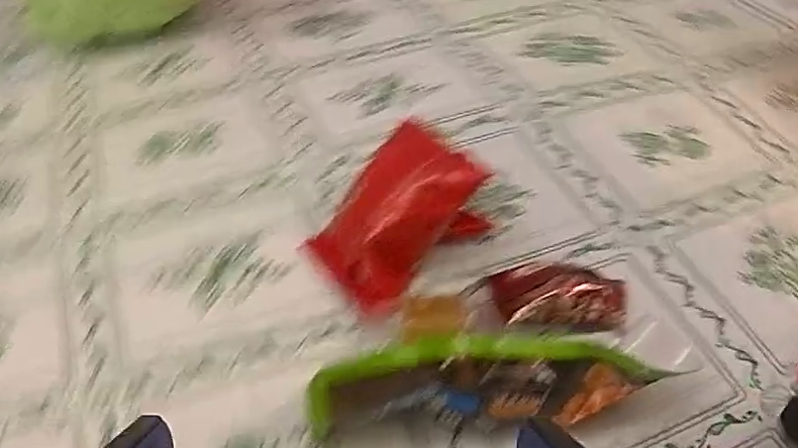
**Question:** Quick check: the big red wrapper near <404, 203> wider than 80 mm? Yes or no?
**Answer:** No.

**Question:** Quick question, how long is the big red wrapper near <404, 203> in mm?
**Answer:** Approx. 62 mm.

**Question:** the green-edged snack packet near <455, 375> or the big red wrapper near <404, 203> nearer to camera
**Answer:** The green-edged snack packet.

